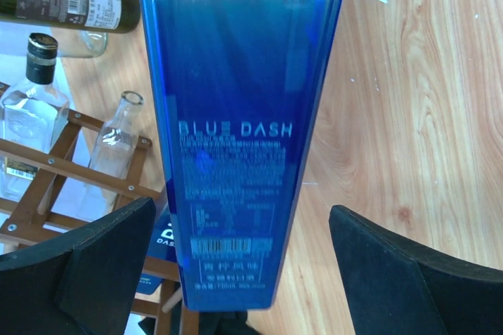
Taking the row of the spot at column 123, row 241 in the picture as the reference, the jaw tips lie above it.
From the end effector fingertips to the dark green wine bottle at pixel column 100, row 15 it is 390 mm.
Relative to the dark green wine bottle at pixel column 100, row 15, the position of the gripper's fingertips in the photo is lower.
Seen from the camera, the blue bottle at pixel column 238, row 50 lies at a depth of 90 mm.
